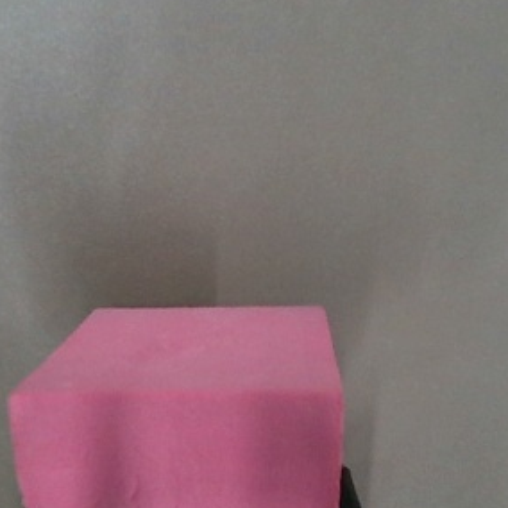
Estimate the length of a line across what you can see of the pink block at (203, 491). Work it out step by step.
True span ≈ 5.5 cm
Edge pixels: (22, 491), (337, 491)
Apparent span = 337 − 22 = 315 px
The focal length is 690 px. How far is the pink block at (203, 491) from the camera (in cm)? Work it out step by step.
Depth = focal length × true span ÷ apparent span = 690 × 5.5 ÷ 315 = 12.0 cm
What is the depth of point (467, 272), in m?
0.201
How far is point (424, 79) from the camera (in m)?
0.189
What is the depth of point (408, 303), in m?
0.201
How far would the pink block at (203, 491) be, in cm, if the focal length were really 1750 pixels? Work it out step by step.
Depth = focal length × true span ÷ apparent span = 1750 × 5.5 ÷ 315 = 30.6 cm
